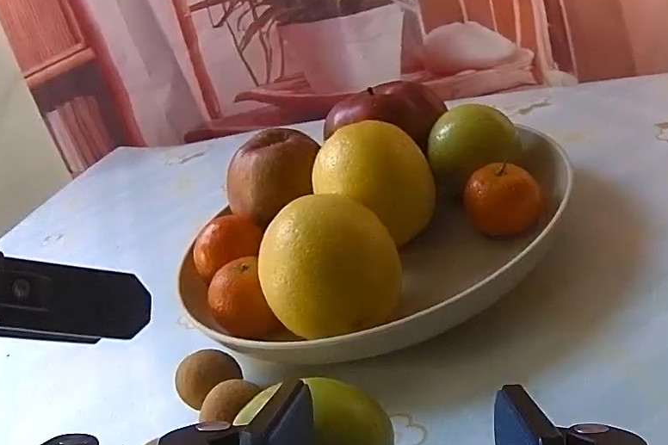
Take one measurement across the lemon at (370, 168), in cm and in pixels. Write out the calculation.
True size ≈ 5.8 cm
Opposite edges: (326, 140), (433, 209)
Size in the image = √((433 − 326)² + (209 − 140)²) = 127 px
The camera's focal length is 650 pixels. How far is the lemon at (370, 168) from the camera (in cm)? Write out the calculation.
Depth = focal length × true size / size in the image = 650 × 5.8 / 127 = 29.7 cm
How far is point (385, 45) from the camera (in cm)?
59.8
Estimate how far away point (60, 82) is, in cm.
76.5
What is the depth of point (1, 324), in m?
0.14
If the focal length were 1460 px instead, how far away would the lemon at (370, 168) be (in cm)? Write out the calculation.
Depth = focal length × true size / size in the image = 1460 × 5.8 / 127 = 66.7 cm
